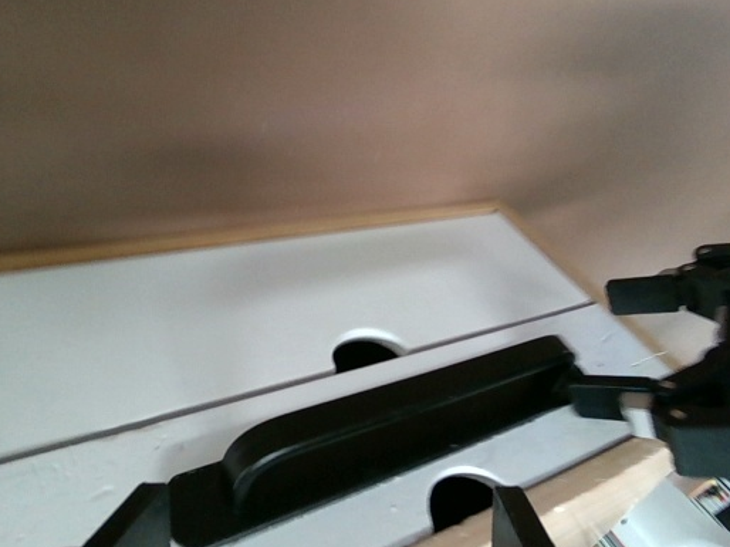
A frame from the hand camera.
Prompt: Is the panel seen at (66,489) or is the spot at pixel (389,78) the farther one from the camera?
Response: The spot at pixel (389,78)

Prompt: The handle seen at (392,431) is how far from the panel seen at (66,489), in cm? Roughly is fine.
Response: About 12 cm

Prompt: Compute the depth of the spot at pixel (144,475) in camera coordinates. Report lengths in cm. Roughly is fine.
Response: About 20 cm

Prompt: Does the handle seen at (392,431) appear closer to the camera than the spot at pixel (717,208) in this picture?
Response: Yes

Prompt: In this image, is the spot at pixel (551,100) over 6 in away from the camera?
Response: Yes

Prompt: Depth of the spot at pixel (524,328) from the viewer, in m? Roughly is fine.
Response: About 0.30 m

